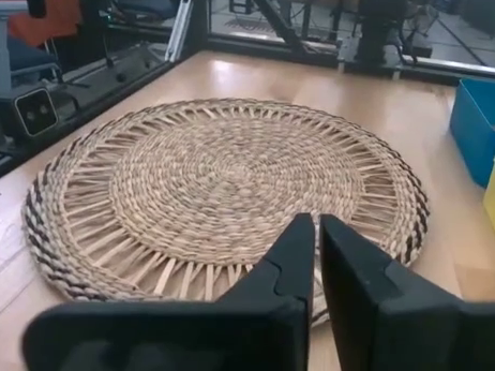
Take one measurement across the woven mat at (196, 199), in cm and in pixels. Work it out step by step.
Real size: about 37.5 cm
Opposite edges: (24, 229), (406, 164)
Apparent size = sqrt((406 - 24)^2 + (229 - 164)^2) = 387 px
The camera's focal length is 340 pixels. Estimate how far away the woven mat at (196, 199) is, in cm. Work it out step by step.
Distance = focal length * real size / apparent size = 340 * 37.5 / 387 = 32.9 cm
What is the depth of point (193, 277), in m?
0.245
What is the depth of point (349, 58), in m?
0.688
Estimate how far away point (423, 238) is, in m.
0.299
